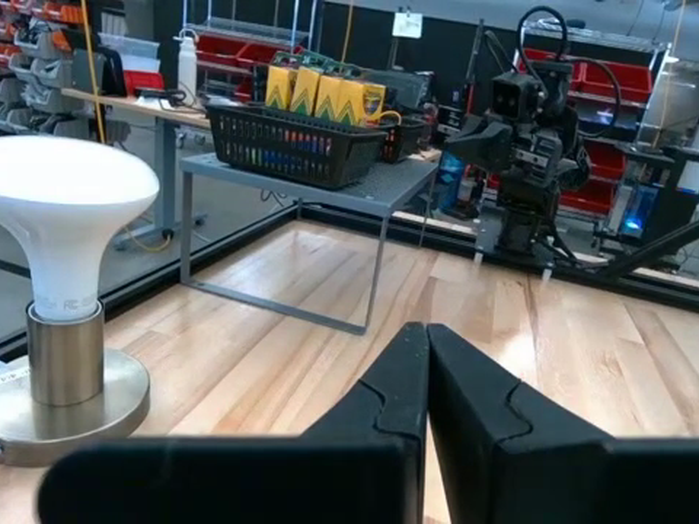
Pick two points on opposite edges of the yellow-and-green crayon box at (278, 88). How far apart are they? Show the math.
Real span ≈ 4.6 cm
Edges: (275, 108), (283, 68)
Span in pixels = √((283 - 275)² + (108 - 68)²) = 41 px
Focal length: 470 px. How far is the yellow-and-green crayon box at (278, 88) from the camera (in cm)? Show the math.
Depth = focal length × real span / span in pixels = 470 × 4.6 / 41 = 52.7 cm
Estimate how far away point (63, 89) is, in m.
2.250
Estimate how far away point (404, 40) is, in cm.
431.9
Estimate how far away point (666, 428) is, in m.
0.416
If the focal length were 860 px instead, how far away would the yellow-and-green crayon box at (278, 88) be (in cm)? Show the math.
Depth = focal length × real span / span in pixels = 860 × 4.6 / 41 = 96.5 cm
